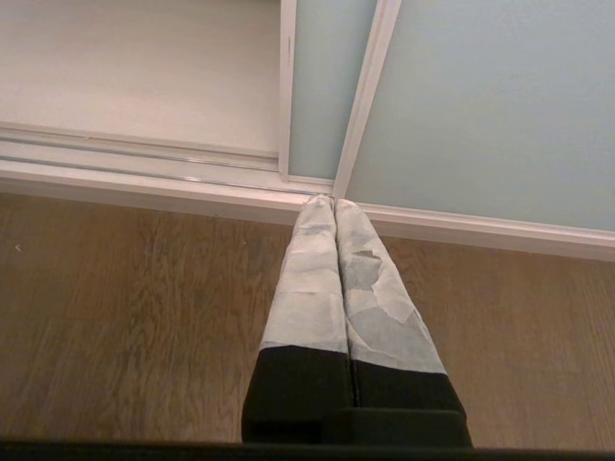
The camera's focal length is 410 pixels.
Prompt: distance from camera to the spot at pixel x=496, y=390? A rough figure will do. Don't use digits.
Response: Seven hundred thirty-nine millimetres.

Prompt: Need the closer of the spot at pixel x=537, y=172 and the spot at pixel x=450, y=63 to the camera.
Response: The spot at pixel x=450, y=63.

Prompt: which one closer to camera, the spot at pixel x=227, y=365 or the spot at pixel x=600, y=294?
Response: The spot at pixel x=227, y=365.

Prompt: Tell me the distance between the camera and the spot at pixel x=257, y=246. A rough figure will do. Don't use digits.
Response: Seven hundred ninety-seven millimetres.

